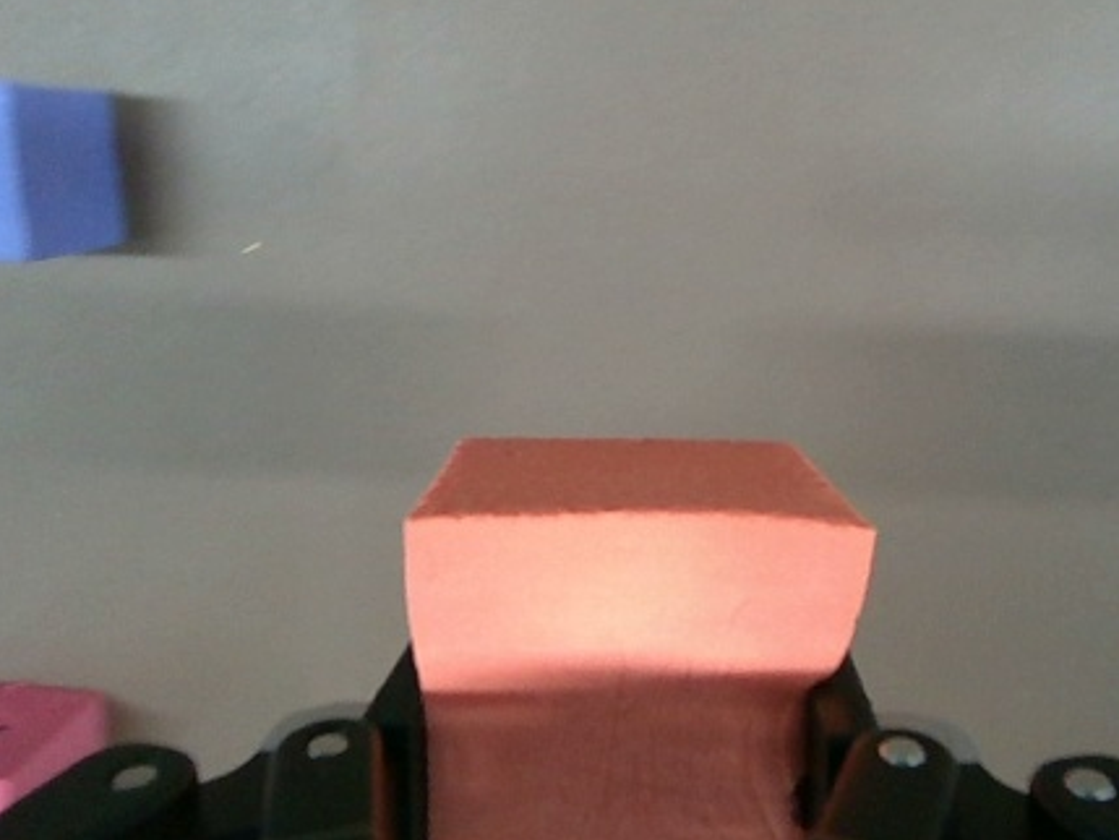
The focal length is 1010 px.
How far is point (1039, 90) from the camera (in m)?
0.379
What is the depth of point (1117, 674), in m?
0.421
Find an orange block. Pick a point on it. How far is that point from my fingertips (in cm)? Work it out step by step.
Where the fingertips would meet: pixel (633, 696), depth: about 16.4 cm
Orange block: pixel (632, 609), depth: about 12.5 cm
Ahead = object depth - fingertip depth = 12.5 - 16.4 = -3.9 cm
Right of the fingertips: about 0.2 cm
Down from the fingertips: about -2.6 cm
Straight-line distance = sqrt(ahead^2 + right^2 + down^2) = sqrt((-3.9)^2 + 0.2^2 + (-2.6)^2) = 4.7 cm
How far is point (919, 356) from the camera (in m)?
0.397
